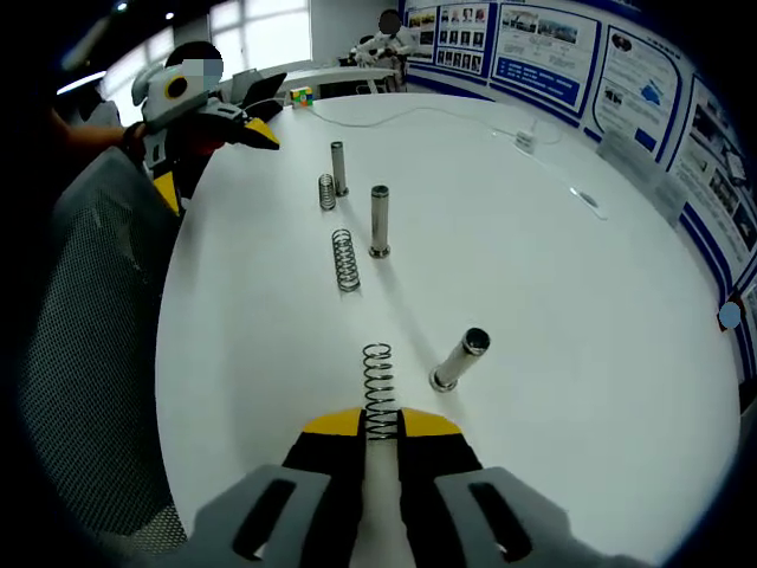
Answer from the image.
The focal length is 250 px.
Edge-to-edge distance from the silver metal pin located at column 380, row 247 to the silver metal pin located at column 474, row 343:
9.5 cm
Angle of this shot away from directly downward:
37 degrees
